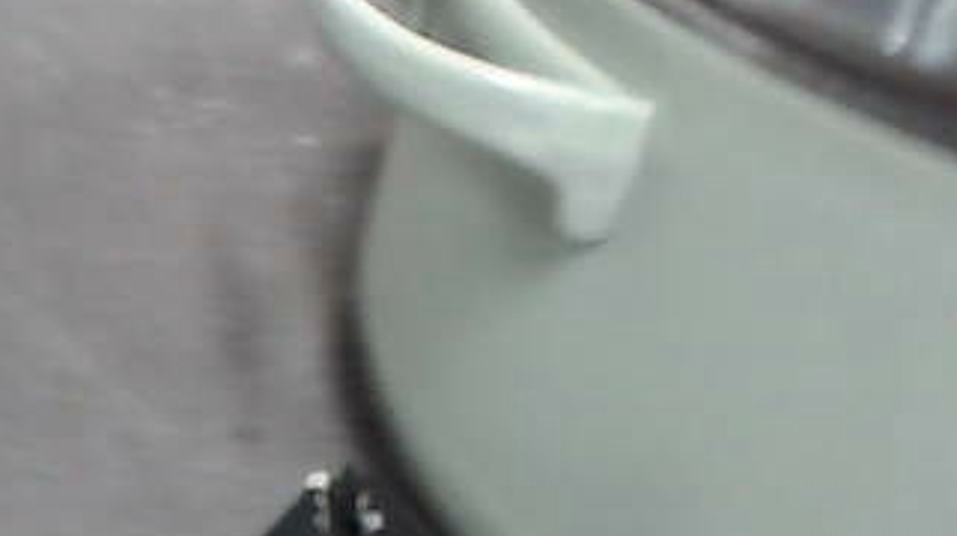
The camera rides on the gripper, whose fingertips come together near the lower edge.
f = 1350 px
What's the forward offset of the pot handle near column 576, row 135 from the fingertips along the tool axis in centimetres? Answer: 7.6
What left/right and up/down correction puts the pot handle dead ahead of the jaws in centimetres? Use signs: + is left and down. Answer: [-3.4, -1.8]
